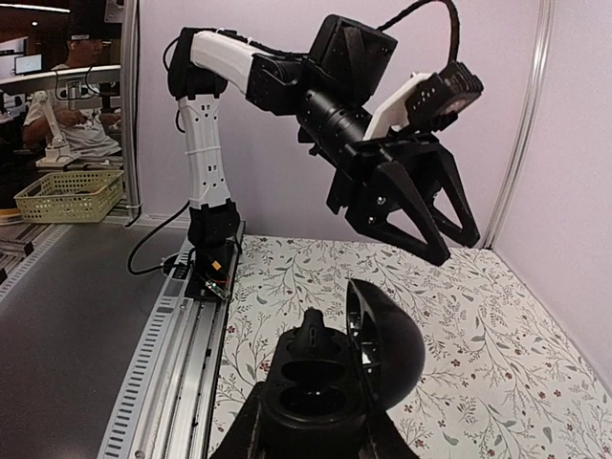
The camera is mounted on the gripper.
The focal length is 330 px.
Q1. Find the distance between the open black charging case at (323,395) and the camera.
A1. The camera is 70 millimeters from the open black charging case at (323,395).

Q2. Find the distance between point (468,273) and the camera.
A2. The camera is 728 millimeters from point (468,273).

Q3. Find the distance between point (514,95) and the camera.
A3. The camera is 706 millimeters from point (514,95).

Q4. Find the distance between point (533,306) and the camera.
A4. The camera is 623 millimeters from point (533,306).

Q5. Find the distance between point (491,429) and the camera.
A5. The camera is 355 millimeters from point (491,429).

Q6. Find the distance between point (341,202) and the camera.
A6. The camera is 253 millimeters from point (341,202).

